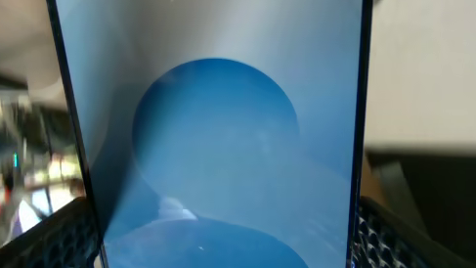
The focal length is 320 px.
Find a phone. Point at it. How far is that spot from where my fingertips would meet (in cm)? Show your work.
Where the fingertips would meet: at (213, 216), depth ≈ 9.5 cm
Phone: at (210, 22), depth ≈ 7.3 cm
Forward = object depth − fingertip depth = 7.3 − 9.5 = -2.2 cm
Right of the fingertips ≈ 0.0 cm
Down from the fingertips ≈ -5.3 cm
Distance = √(forward² + right² + down²) = √((-2.2)² + 0.0² + (-5.3)²) = 5.7 cm
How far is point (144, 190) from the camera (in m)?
0.087
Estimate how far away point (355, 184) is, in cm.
8.3
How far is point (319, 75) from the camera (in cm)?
7.5
